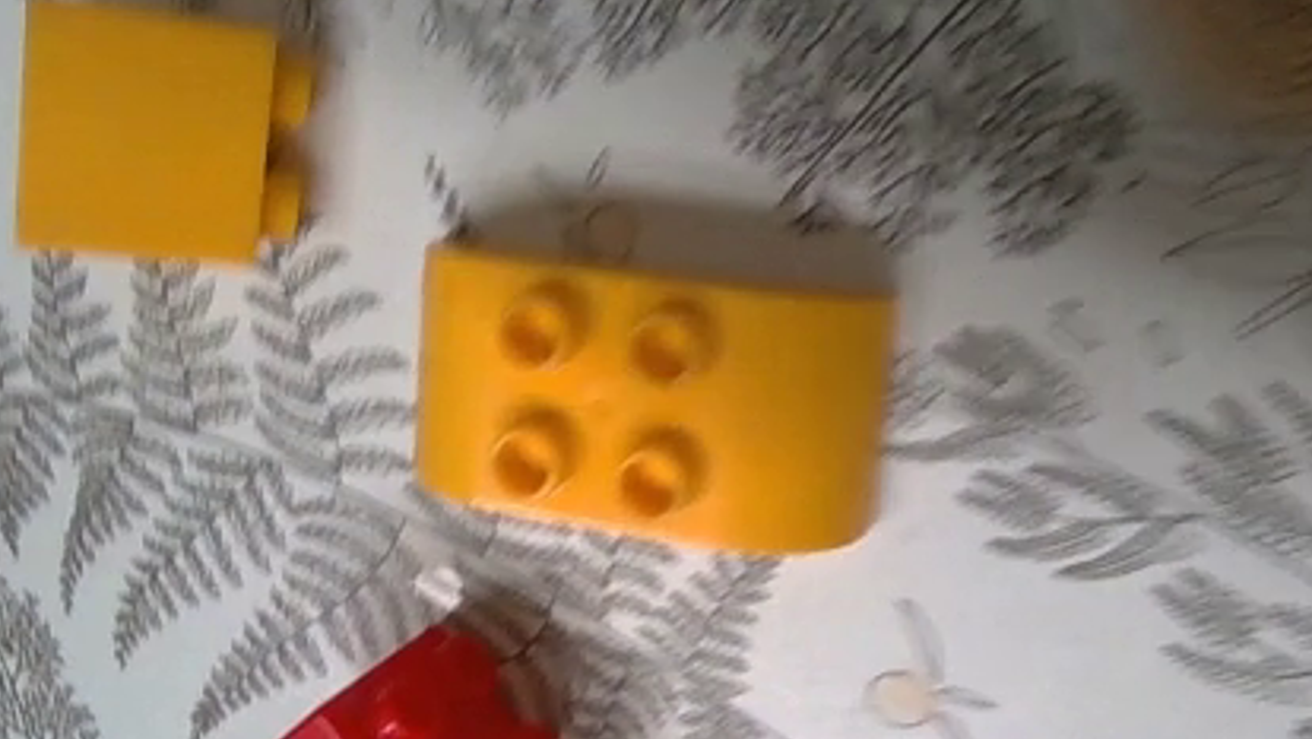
Operator: Working left-to-right across the frame, which of the studded orange-yellow brick at pixel (654, 398) and the smaller orange-yellow brick at pixel (160, 128) gets handled last, the studded orange-yellow brick at pixel (654, 398) or the smaller orange-yellow brick at pixel (160, 128)?
Robot: The studded orange-yellow brick
Operator: After mirroring the image horizontally, which of the two has the larger x coordinate, the studded orange-yellow brick at pixel (654, 398) or the smaller orange-yellow brick at pixel (160, 128)?
Robot: The smaller orange-yellow brick
